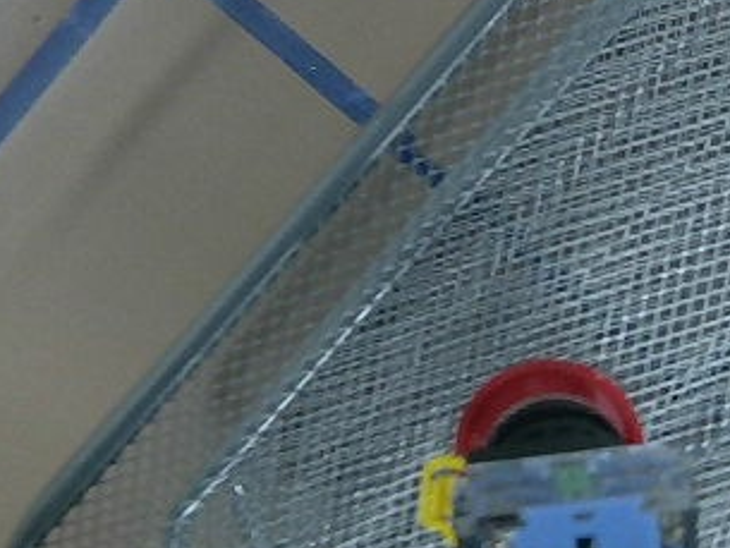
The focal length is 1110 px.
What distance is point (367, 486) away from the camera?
0.378 metres

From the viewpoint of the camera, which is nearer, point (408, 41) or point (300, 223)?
point (300, 223)

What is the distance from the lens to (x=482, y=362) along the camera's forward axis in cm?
36.8

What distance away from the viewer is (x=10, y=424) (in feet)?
1.280

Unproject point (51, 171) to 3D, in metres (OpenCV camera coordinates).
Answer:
(-0.101, -0.034, 0.372)

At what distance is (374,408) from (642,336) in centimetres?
9.2

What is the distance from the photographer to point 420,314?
0.367 meters

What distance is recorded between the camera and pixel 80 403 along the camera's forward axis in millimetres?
389

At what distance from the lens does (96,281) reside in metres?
0.379

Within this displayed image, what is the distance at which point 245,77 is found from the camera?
365 mm

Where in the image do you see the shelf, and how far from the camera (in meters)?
(302, 285), 0.378 meters

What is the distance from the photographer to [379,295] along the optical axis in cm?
36.8

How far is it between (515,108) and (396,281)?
0.069 meters

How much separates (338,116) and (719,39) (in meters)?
0.126

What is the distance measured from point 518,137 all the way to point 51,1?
154 mm

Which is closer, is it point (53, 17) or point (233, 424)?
point (53, 17)

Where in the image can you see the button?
[575,542]

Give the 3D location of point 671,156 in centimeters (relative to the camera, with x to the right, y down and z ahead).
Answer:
(10.0, -3.8, 35.4)

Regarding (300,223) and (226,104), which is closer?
(300,223)
